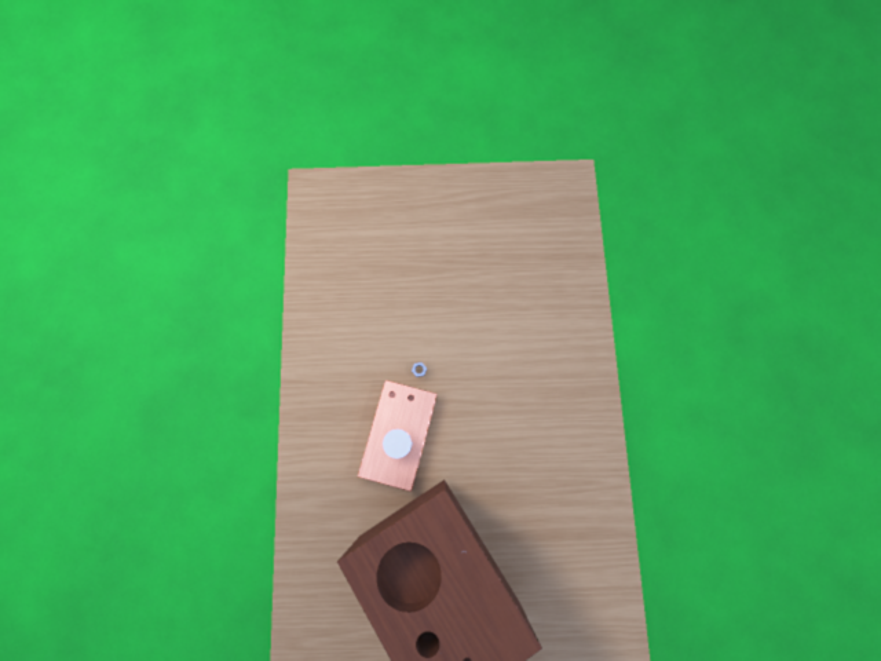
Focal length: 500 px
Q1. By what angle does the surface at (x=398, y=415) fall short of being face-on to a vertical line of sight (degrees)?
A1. 0

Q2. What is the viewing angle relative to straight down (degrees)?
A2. 13

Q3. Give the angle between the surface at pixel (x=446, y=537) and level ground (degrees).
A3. 0

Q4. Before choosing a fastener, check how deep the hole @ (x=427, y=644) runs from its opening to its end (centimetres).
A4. 2.4

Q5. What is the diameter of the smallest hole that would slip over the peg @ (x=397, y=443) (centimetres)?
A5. 2.0

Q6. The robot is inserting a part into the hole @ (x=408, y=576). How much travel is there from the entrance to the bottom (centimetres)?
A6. 1.6

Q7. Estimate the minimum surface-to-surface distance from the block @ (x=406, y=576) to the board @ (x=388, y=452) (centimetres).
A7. 0.6

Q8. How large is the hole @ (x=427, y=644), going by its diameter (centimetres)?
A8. 1.3

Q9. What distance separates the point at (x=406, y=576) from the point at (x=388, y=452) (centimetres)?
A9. 8.3

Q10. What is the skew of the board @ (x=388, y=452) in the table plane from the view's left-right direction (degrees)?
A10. 75

